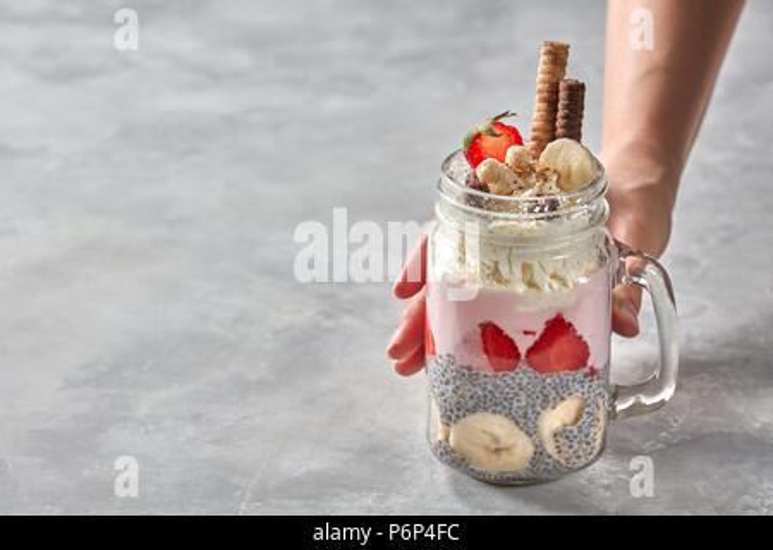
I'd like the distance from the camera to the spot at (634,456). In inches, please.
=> Estimated at 34.9 inches.
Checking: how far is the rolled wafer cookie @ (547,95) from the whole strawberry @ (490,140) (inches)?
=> Approximately 1.6 inches.
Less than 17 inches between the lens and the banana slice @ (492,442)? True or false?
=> false
